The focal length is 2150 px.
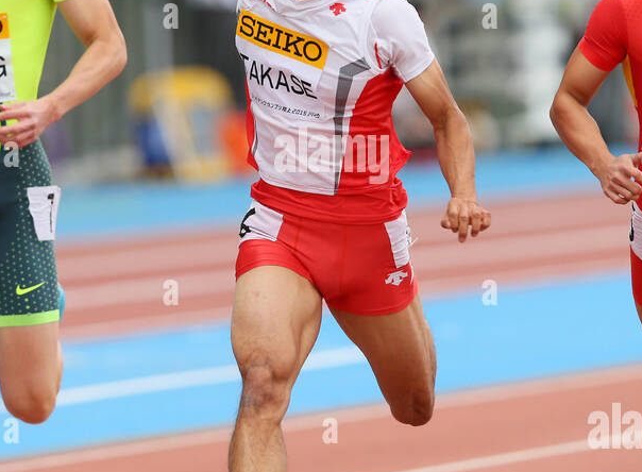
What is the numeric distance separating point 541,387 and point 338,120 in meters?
5.30

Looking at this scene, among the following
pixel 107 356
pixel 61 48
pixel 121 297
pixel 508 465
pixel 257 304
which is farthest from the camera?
pixel 61 48

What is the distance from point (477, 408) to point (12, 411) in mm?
4447

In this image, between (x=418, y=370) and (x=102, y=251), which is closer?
(x=418, y=370)

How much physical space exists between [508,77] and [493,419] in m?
12.3

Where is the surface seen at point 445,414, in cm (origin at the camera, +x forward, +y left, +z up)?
(1121, -65, -93)

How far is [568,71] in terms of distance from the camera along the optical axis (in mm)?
7317

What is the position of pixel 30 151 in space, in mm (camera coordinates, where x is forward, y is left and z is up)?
(7181, 973, 283)

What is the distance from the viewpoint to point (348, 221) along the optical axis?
6.91 m

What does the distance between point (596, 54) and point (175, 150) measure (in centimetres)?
1429

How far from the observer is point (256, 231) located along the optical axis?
22.9ft

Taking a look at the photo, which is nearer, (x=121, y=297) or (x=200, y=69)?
(x=121, y=297)

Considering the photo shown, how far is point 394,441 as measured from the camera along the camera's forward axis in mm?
10467

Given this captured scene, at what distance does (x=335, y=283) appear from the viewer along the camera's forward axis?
6893 millimetres

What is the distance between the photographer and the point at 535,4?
22.9 metres

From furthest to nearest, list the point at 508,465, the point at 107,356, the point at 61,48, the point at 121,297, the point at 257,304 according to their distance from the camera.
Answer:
the point at 61,48 → the point at 121,297 → the point at 107,356 → the point at 508,465 → the point at 257,304

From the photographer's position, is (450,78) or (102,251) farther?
(450,78)

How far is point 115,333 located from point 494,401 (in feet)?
11.1

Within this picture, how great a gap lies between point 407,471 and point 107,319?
518cm

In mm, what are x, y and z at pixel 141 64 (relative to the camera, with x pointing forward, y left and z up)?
(23017, 1922, 1842)

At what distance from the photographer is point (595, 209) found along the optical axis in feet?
64.6

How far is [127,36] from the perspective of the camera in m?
22.0

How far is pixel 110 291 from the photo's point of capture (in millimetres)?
15781
